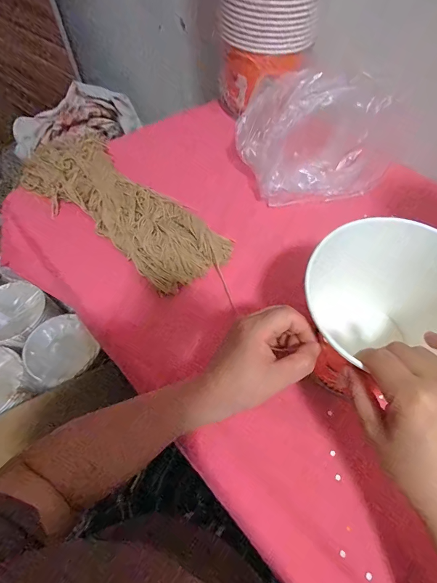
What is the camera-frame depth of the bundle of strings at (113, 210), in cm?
49.6
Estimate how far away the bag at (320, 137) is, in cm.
50.9
